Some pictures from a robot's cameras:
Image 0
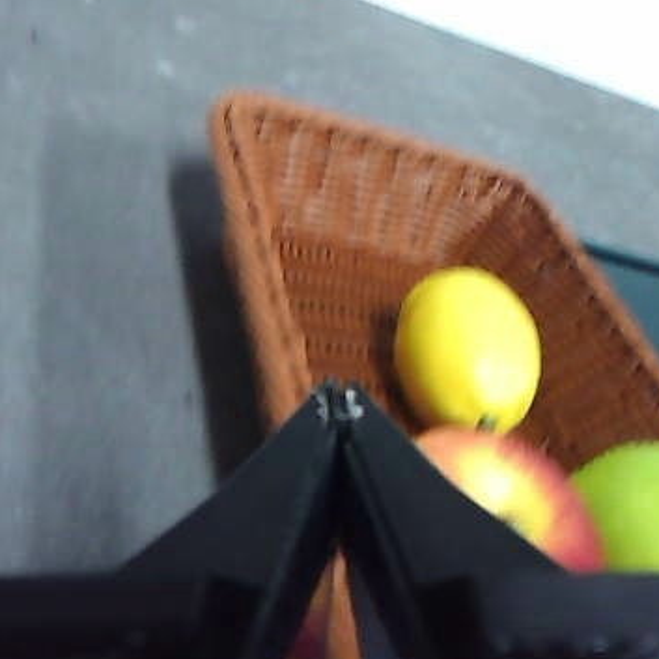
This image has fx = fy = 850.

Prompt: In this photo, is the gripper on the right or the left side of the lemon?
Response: left

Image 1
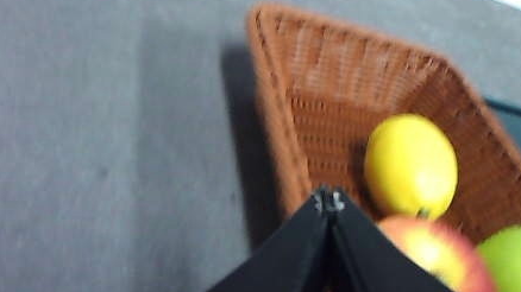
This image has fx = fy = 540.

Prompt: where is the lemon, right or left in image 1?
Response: right

